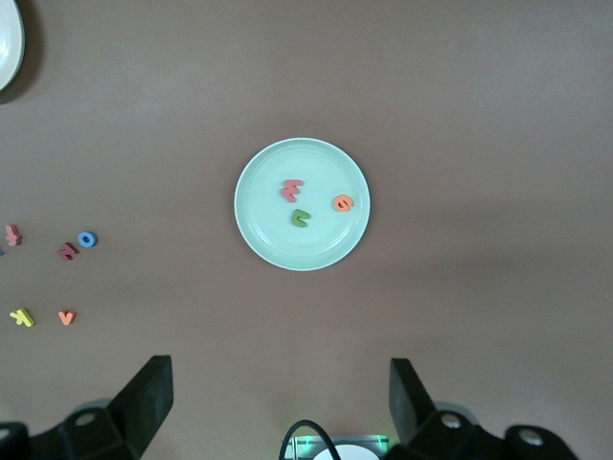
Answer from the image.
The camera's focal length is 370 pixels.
**Question:** Can I get the width of the round mint-green plate?
**Answer:** 19.7 centimetres.

**Question:** Tell me the distance from the camera to the round mint-green plate.
**Answer:** 55.0 centimetres.

